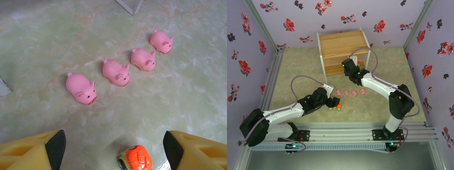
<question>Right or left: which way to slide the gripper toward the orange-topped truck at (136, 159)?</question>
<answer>right</answer>
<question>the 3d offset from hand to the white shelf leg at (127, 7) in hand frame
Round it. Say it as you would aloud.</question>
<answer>two centimetres right / seven centimetres up / twenty-nine centimetres forward</answer>
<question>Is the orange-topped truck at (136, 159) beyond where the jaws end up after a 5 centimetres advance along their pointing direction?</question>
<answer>no</answer>
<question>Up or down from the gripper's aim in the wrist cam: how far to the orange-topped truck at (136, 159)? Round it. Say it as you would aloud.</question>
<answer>seven centimetres down</answer>
